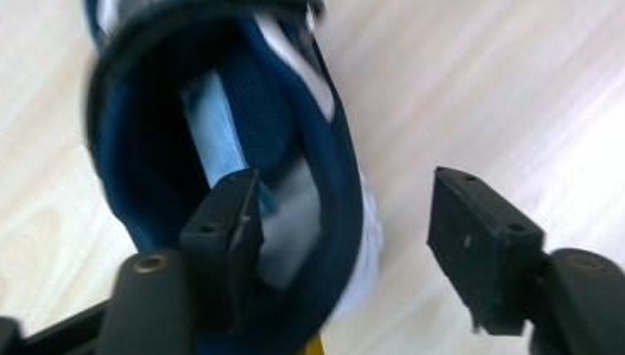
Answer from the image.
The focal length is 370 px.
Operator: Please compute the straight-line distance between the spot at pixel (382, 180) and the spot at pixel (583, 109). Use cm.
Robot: about 10.4 centimeters
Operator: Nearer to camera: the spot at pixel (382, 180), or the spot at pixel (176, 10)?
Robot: the spot at pixel (176, 10)
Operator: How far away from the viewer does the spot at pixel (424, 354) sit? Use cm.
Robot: about 19.8 centimeters
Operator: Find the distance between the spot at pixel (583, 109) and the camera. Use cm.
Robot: about 17.8 centimeters
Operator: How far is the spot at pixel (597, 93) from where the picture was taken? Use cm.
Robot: about 17.7 centimeters
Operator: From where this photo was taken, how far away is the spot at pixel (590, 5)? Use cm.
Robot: about 17.1 centimeters
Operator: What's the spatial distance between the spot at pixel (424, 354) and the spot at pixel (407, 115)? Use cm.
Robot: about 12.8 centimeters
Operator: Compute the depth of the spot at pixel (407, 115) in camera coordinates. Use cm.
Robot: about 18.0 centimeters
